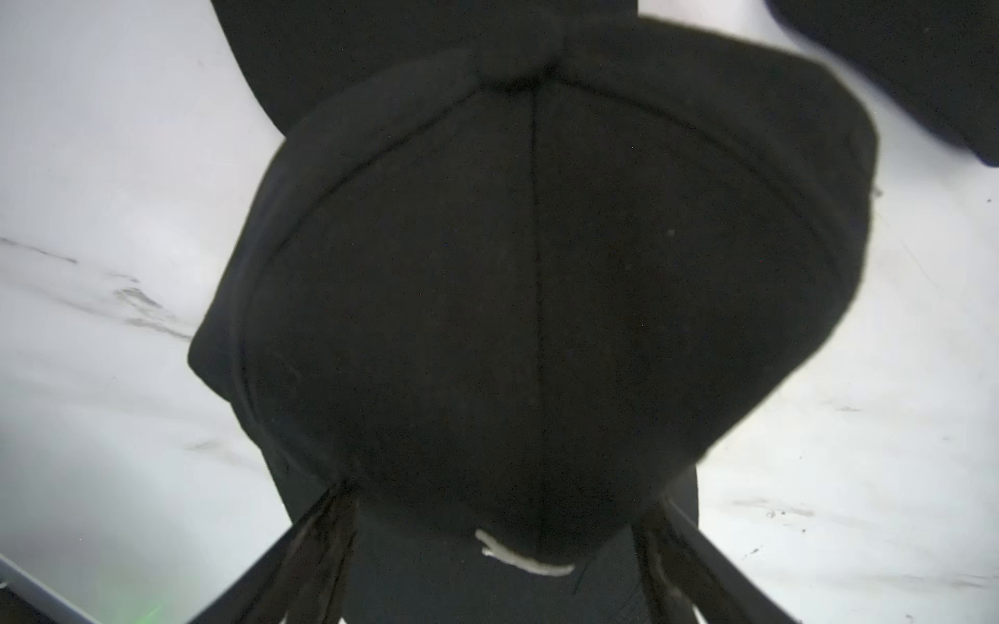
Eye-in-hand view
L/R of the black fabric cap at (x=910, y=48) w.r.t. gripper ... Right
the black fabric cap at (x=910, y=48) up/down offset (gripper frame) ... Up 10.9 centimeters
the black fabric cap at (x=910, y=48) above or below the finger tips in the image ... Above
